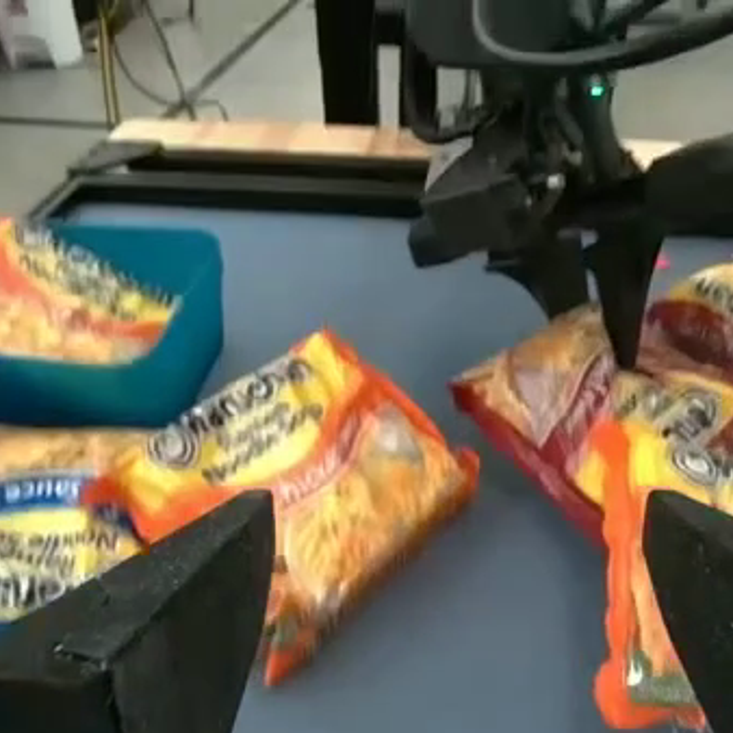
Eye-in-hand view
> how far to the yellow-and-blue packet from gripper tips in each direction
Left 169 millimeters, down 96 millimeters, forward 147 millimeters.
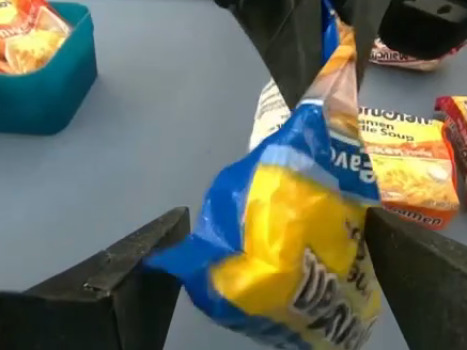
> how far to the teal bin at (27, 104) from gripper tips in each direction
Left 181 millimeters, up 6 millimeters, forward 167 millimeters.
